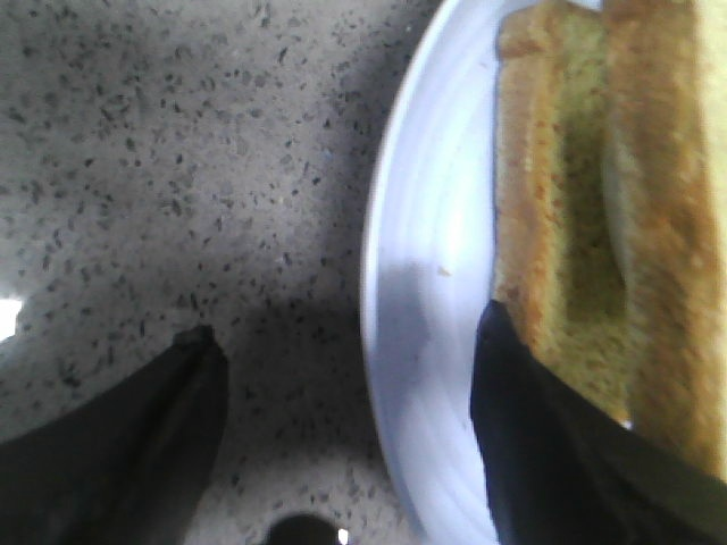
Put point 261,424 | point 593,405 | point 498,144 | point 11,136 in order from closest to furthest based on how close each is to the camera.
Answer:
point 593,405 < point 11,136 < point 261,424 < point 498,144

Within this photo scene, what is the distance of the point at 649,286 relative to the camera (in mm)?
116

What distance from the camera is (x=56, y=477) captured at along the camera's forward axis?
0.064 metres

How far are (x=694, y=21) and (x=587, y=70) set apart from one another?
0.042m

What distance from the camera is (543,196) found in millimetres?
150

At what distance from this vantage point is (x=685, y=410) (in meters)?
0.109

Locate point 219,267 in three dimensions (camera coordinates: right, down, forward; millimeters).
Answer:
(-35, 5, 136)

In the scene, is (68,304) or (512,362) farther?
(68,304)

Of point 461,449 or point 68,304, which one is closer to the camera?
point 68,304

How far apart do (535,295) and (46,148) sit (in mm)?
124

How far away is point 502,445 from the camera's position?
0.100 m

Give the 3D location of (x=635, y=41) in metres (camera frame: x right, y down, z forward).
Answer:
(0.056, -0.042, 0.116)

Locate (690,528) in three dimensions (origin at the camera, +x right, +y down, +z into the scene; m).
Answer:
(0.035, 0.030, 0.060)

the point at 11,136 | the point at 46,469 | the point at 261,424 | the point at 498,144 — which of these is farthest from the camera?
the point at 498,144

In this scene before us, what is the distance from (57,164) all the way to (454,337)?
0.108m

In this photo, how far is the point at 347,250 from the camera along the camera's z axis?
151 millimetres

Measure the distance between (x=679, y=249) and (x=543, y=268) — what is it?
0.140ft

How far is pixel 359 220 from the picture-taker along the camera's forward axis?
15.3cm

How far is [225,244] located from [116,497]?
0.073 m

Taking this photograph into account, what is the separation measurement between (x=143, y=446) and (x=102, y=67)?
87mm

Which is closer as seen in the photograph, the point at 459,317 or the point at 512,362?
the point at 512,362

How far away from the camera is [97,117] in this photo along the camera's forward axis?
0.409 ft

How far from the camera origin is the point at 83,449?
2.76 inches
